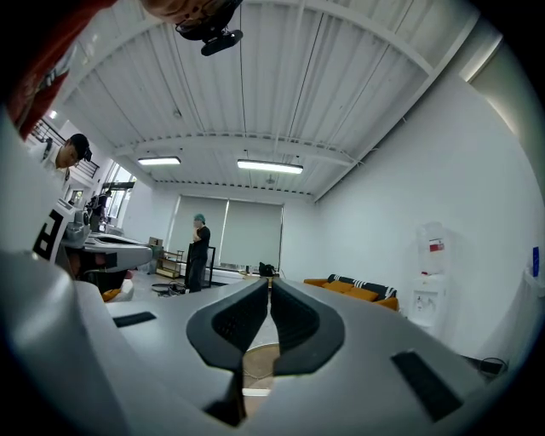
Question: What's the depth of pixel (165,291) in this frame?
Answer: 1.714 m

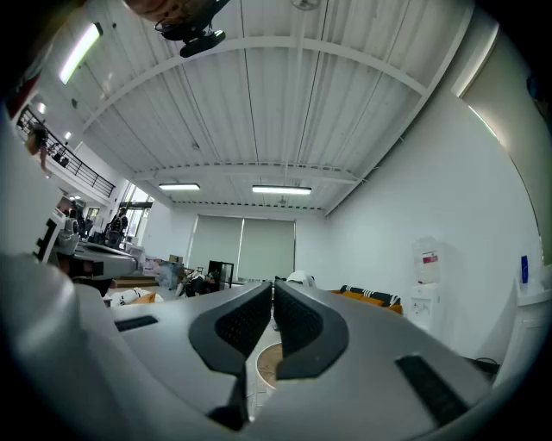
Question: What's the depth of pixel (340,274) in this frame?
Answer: 2.817 m

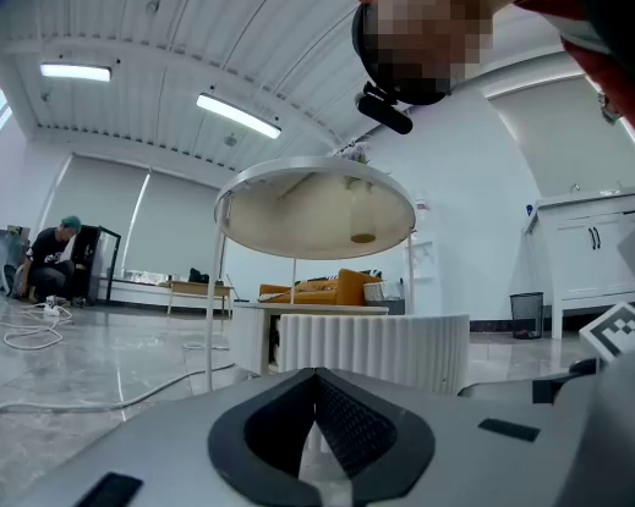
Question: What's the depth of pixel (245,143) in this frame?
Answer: 2.831 m

